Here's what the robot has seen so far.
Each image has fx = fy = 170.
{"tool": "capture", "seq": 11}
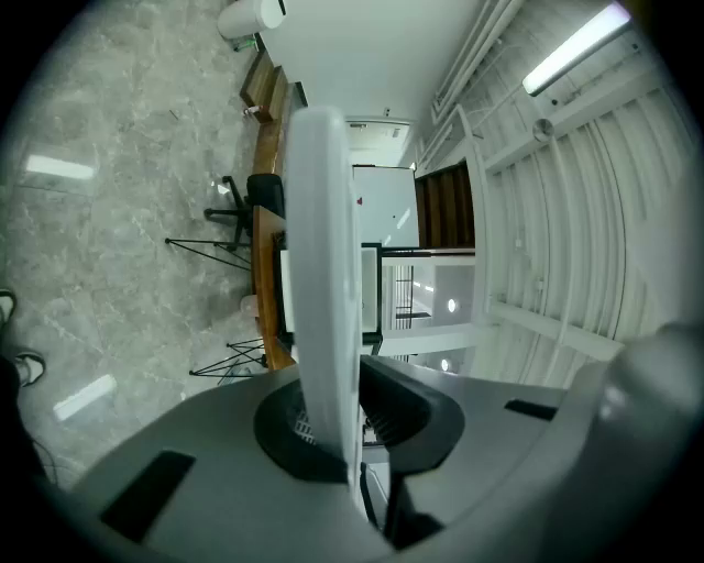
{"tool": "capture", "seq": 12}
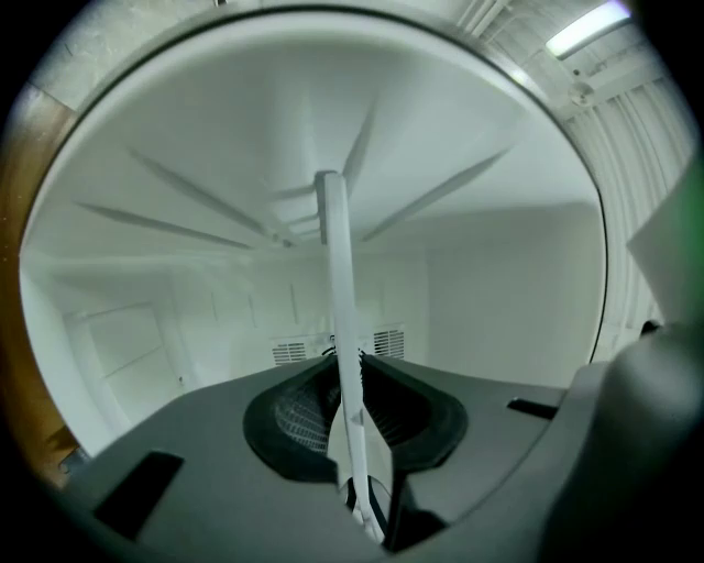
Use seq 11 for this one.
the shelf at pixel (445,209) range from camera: 7 feet.
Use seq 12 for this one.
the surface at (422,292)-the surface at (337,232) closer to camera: The surface at (337,232).
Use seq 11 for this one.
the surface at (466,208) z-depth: 6 feet.
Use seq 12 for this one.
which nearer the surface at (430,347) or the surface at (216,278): The surface at (216,278).
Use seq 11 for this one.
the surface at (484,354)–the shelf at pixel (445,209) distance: 7 feet.
